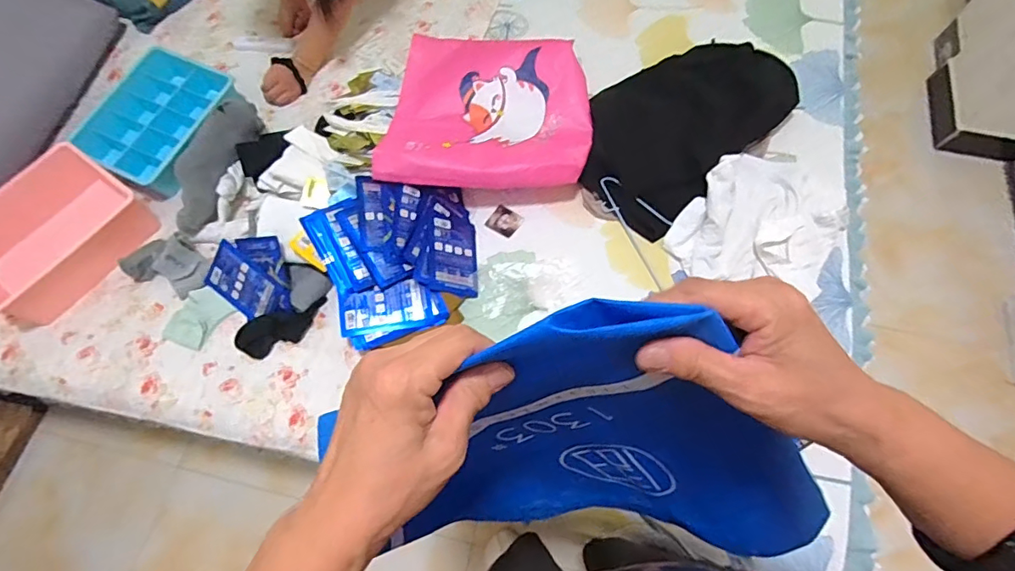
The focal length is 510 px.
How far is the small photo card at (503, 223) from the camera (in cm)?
106.5
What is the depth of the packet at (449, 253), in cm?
101.1
